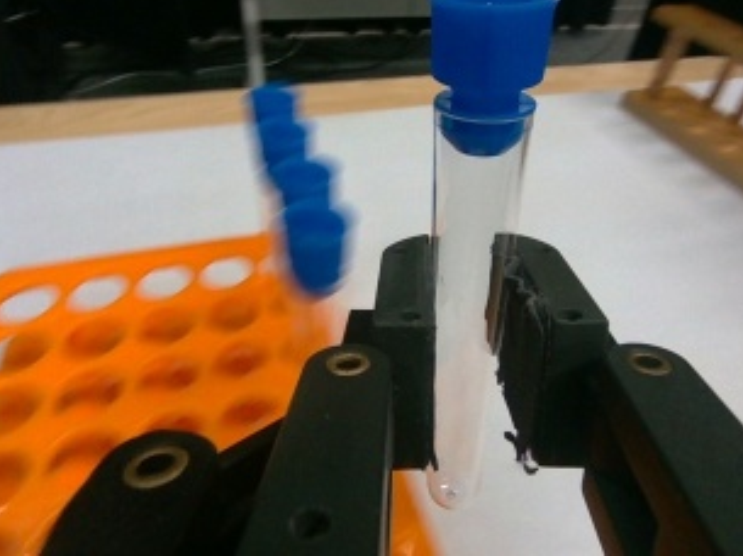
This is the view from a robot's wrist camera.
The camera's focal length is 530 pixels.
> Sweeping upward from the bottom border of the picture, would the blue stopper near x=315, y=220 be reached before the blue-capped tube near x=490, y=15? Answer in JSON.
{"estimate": "yes"}
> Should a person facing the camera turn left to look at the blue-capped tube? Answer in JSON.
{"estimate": "yes"}
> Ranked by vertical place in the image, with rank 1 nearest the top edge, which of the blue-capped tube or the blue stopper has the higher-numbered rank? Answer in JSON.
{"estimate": "the blue stopper"}
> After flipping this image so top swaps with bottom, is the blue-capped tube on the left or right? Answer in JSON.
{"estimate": "right"}
